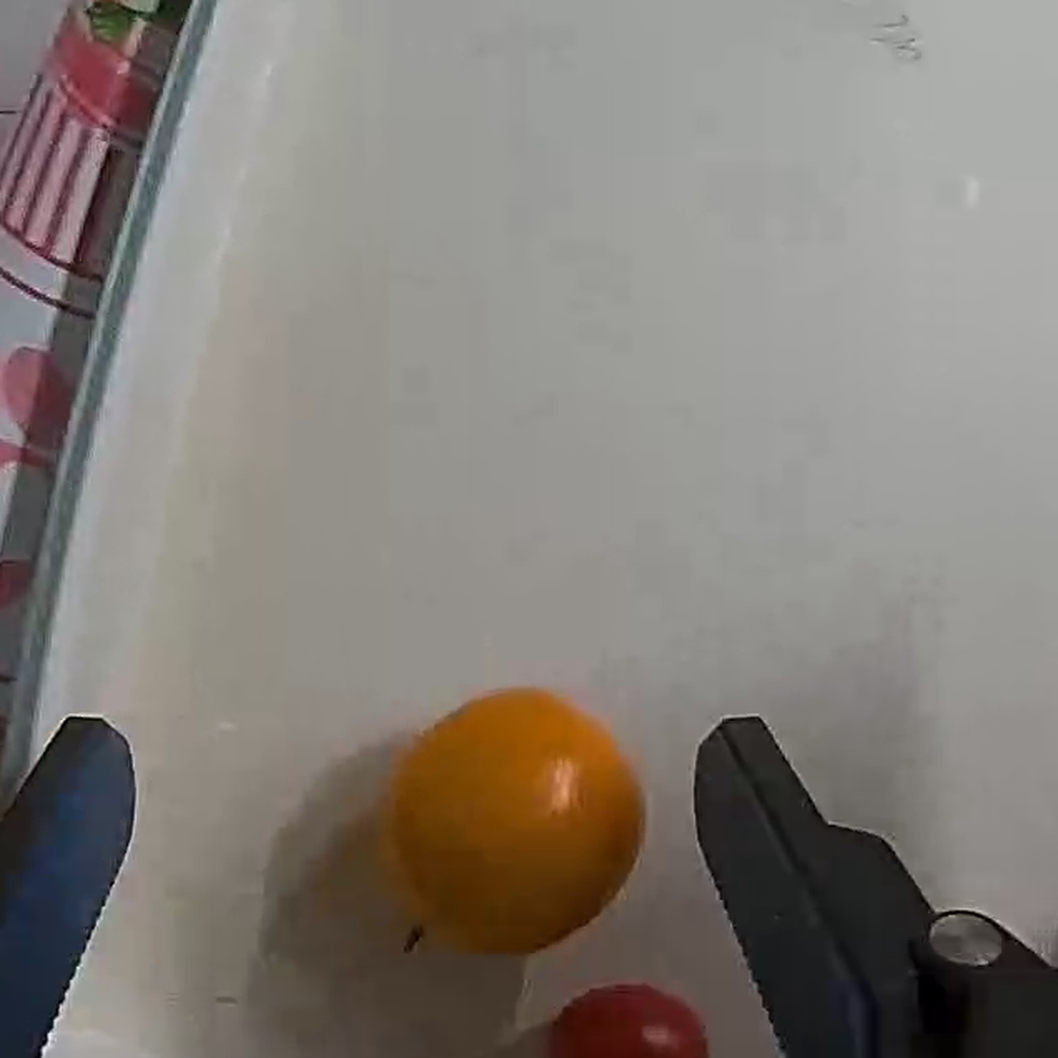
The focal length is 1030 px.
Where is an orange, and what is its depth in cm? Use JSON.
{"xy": [513, 820], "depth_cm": 12.4}
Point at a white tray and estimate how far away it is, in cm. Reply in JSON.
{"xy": [737, 263], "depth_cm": 16.8}
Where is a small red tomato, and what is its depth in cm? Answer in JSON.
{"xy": [629, 1053], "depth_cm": 12.7}
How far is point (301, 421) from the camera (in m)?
0.17
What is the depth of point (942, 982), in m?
0.07
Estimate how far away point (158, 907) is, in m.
0.15
